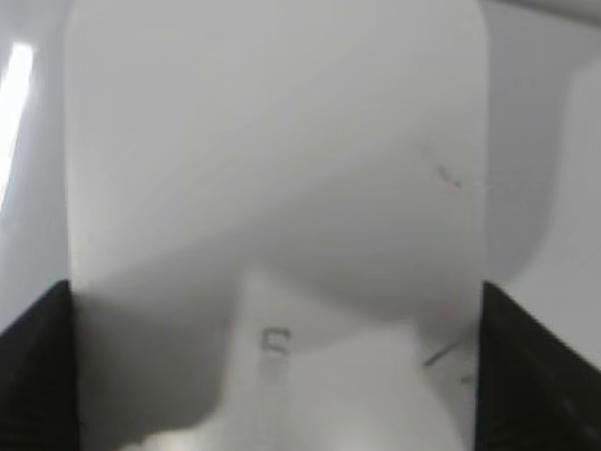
- Give the depth of the point at <220, 165> relative to the camera.
Options: 4.0 inches | 2.1 inches
- 4.0 inches
- Is the point at <549, 417> nearer to the camera than the point at <519, 171>, or the other way round?
Options: the point at <549, 417> | the point at <519, 171>
- the point at <549, 417>
- Estimate the camera's range to the point at <483, 32>.
Options: 2.1 inches | 13.7 inches | 3.9 inches | 7.3 inches
- 3.9 inches
